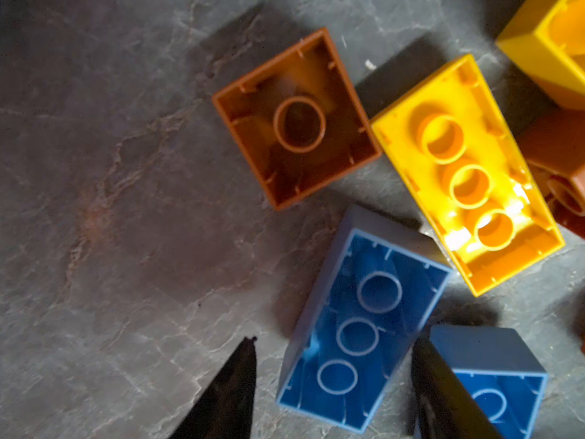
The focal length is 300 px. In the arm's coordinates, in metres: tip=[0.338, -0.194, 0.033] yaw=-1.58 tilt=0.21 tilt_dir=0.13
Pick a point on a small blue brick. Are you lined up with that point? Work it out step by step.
Small blue brick: pixel (384, 275)
Where the gripper would land: (331, 351)
Error right in the image ≈ 0.016 m
Error up in the image ≈ 0.023 m
Image right, in the arm's axes = (cos(yaw), sin(yaw)) = (cos(-1.58), sin(-1.58)) = (-0.009, -1.000)
Image up, in the arm's axes = (-sin(yaw), cos(yaw)) = (1.000, -0.009)
Move = error right · image right + error up · image up = 0.016 · (-0.009, -1.000) + 0.023 · (1.000, -0.009) = (0.023, -0.016) m
Target = tip + move = (0.338, -0.194) + (0.023, -0.016) = (0.361, -0.210) m
Distance to move = √(0.023² + (-0.016)²) = 0.028 m
Lined up (within 0.02 m)? 0.028 ≥ 0.02, so no
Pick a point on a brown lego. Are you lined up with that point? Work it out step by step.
Brown lego: pixel (315, 136)
Where the gripper would land: (331, 351)
Error right in the image ≈ -0.005 m
Error up in the image ≈ 0.064 m
Image right, in the arm's axes = (cos(yaw), sin(yaw)) = (cos(-1.58), sin(-1.58)) = (-0.009, -1.000)
Image up, in the arm's axes = (-sin(yaw), cos(yaw)) = (1.000, -0.009)
Move = error right · image right + error up · image up = -0.005 · (-0.009, -1.000) + 0.064 · (1.000, -0.009) = (0.064, 0.004) m
Target = tip + move = (0.338, -0.194) + (0.064, 0.004) = (0.402, -0.190) m
Distance to move = √(0.064² + 0.004²) = 0.064 m
Lined up (within 0.02 m)? 0.064 ≥ 0.02, so no
